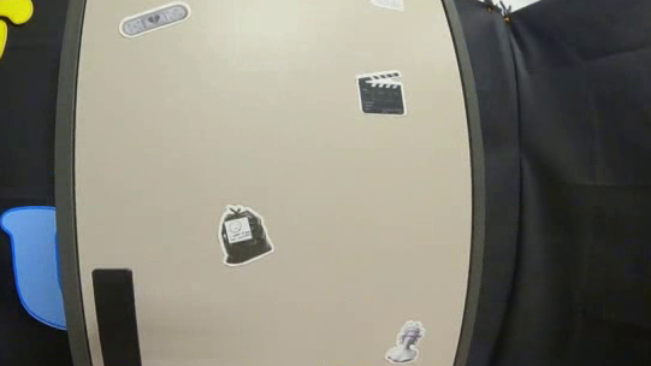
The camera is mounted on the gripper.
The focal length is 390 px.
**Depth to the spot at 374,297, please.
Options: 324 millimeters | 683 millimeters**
324 millimeters

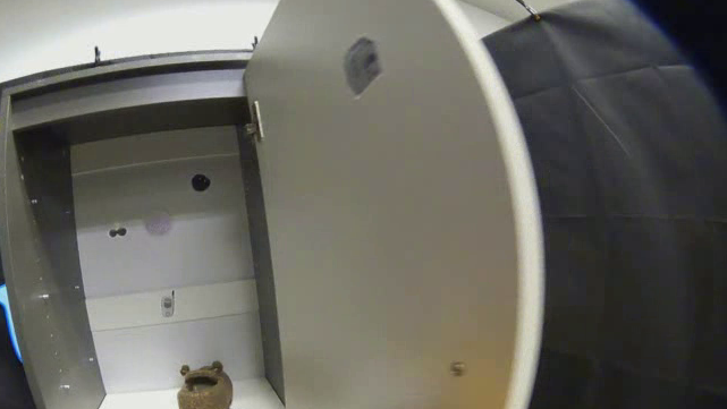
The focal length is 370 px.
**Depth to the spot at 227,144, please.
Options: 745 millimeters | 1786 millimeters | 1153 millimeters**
745 millimeters

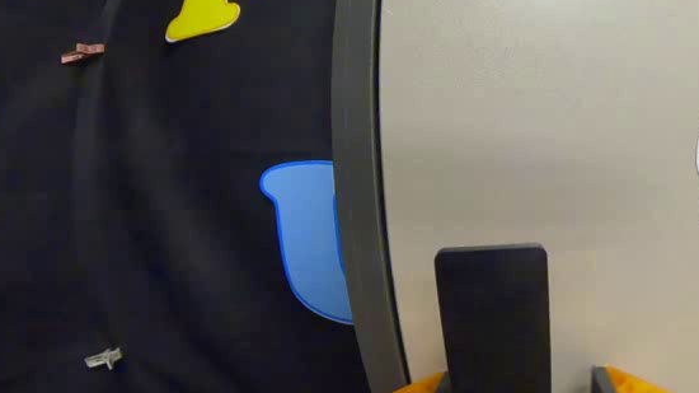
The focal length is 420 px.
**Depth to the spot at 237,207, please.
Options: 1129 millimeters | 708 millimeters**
708 millimeters

